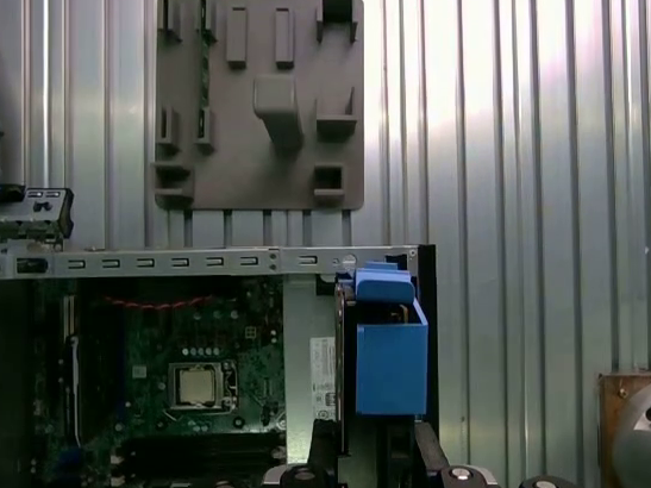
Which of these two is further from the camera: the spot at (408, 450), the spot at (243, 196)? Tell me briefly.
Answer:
Looks like the spot at (243, 196).
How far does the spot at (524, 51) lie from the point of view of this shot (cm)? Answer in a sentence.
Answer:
The camera is 48.1 cm from the spot at (524, 51).
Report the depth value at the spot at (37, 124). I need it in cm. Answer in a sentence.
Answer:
Its depth is about 47.8 cm.
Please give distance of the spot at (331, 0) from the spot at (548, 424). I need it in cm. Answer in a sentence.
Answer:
It comes to 47.6 cm.
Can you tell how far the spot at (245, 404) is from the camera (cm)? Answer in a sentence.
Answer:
Its depth is about 45.5 cm.
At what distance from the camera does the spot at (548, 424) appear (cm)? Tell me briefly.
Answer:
About 47.3 cm.
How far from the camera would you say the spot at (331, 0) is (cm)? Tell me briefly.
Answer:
Depth: 44.7 cm.
